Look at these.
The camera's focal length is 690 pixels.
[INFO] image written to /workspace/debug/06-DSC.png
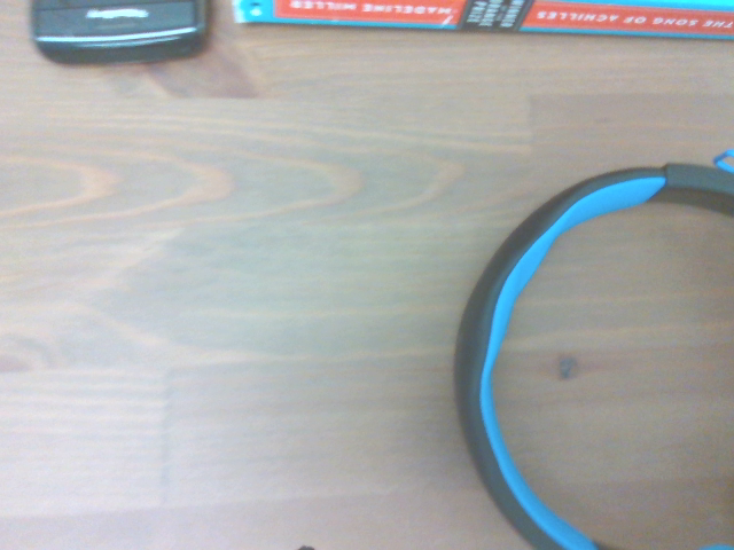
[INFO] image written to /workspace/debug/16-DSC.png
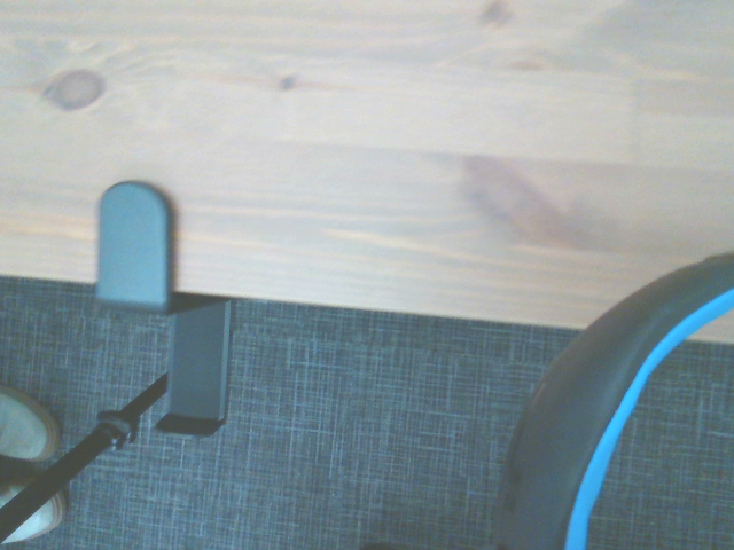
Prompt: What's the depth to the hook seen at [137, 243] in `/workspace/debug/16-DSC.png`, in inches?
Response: 15.2 inches.

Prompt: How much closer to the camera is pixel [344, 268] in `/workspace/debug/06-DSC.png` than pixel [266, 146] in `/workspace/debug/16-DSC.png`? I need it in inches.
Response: 4.9 inches.

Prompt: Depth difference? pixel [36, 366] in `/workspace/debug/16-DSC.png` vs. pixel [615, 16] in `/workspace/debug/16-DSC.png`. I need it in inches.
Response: 34.8 inches.

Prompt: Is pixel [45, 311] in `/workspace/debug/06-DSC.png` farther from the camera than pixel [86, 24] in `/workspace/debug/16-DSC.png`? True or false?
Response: False.

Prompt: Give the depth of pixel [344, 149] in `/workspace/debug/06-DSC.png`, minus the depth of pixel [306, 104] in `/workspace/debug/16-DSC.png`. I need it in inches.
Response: -4.5 inches.

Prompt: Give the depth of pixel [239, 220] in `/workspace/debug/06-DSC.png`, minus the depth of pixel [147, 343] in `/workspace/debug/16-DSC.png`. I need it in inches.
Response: -38.0 inches.

